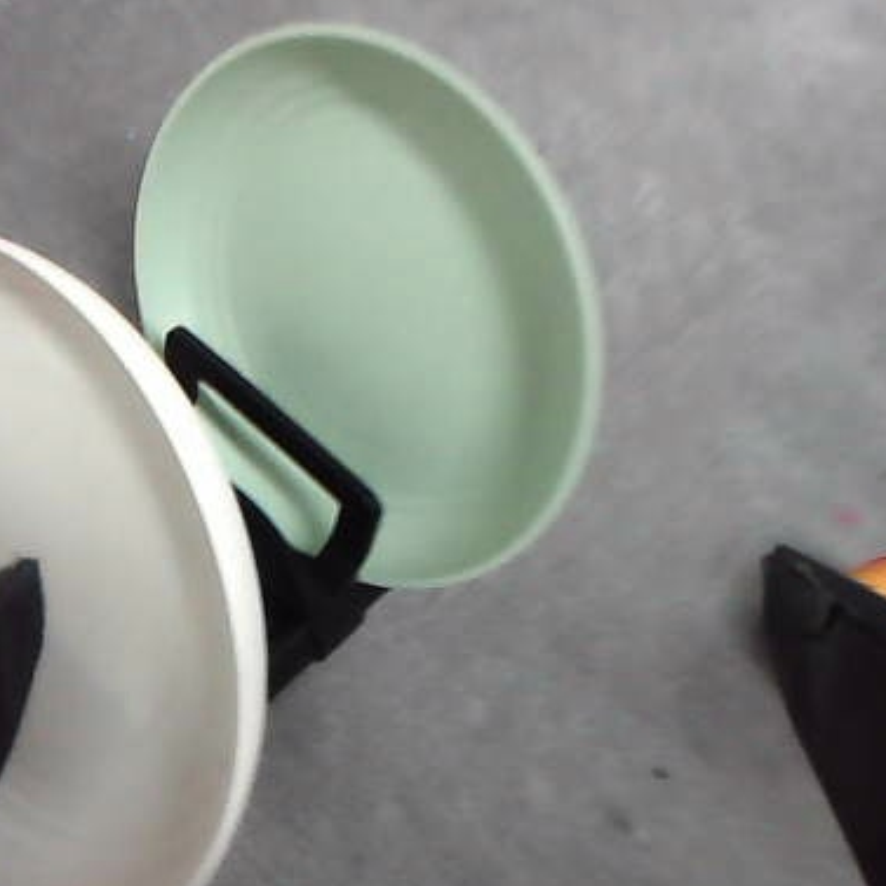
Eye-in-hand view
Input: How far in front of the end effector tip, along its axis, is the pale green plate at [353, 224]? Give it in centimeters. Answer in a sentence.
Output: The axial distance from the jaws to the pale green plate is 26.0 cm.
Input: On which side, left or right, of the fingers is the pale green plate? Answer in a sentence.
Output: Relative to my fingers, the pale green plate is on my left.
